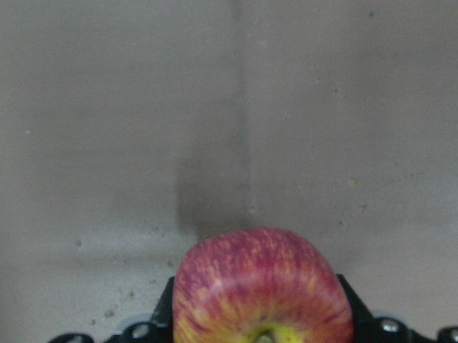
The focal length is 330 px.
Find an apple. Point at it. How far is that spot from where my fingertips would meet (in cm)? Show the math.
Where the fingertips would meet: pixel (255, 293), depth ≈ 16.0 cm
Apple: pixel (256, 285), depth ≈ 10.4 cm
Forward = object depth - fingertip depth = 10.4 - 16.0 = -5.6 cm
Right of the fingertips ≈ -0.4 cm
Down from the fingertips ≈ -2.3 cm
Total distance = sqrt(forward^2 + right^2 + down^2) = sqrt((-5.6)^2 + (-0.4)^2 + (-2.3)^2) = 6.1 cm
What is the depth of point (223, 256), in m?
0.113
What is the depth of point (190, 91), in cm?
14.8
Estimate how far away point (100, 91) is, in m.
0.149
